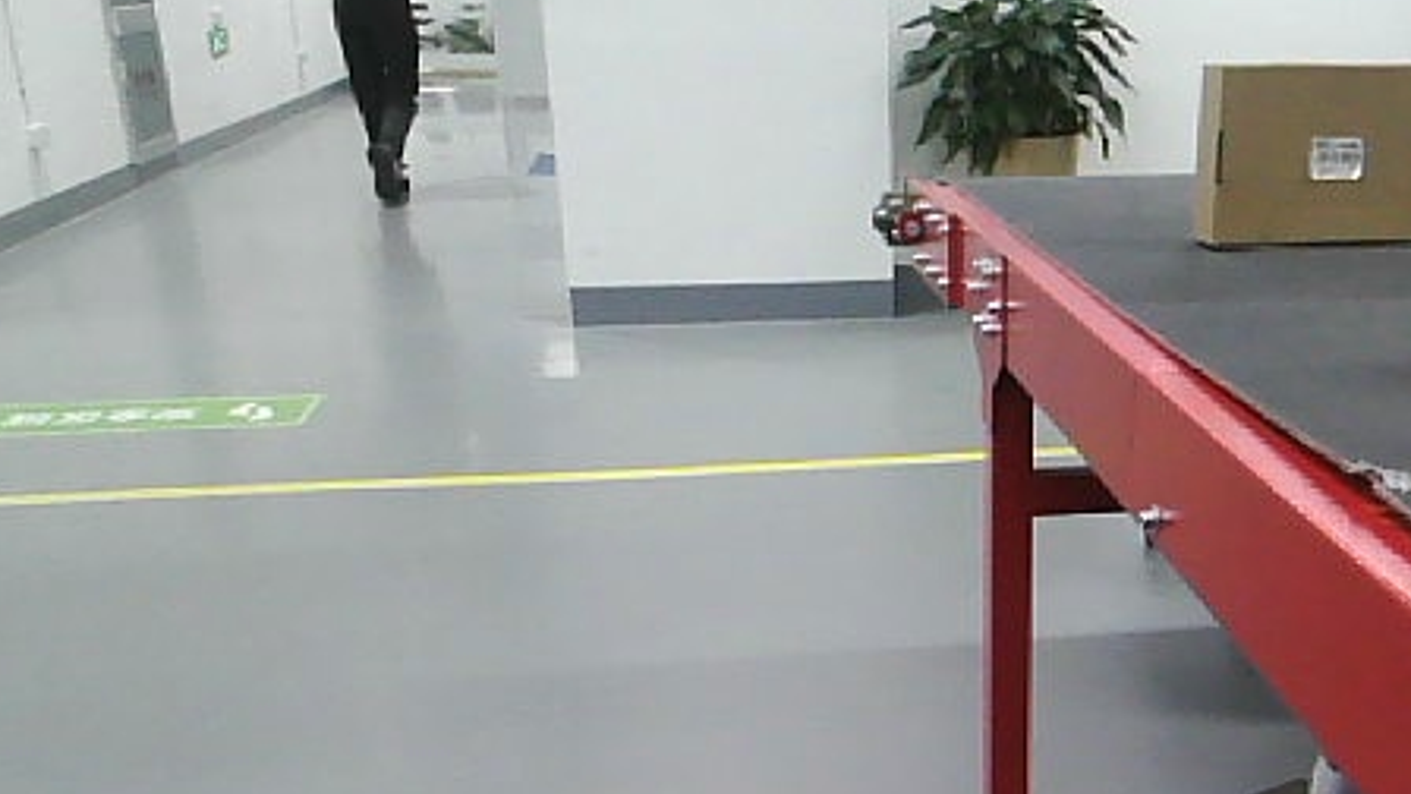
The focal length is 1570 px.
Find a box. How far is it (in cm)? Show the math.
Pixel: (1318, 152)
Edges: (1332, 67), (1332, 241)
Size in the image = 241 − 67 = 174 px
Actual size ≈ 14.1 cm
Depth = focal length × actual size / size in the image = 1570 × 14.1 / 174 = 127.2 cm
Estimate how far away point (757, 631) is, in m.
2.43
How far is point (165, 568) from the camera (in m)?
2.68
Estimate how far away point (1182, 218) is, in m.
1.50
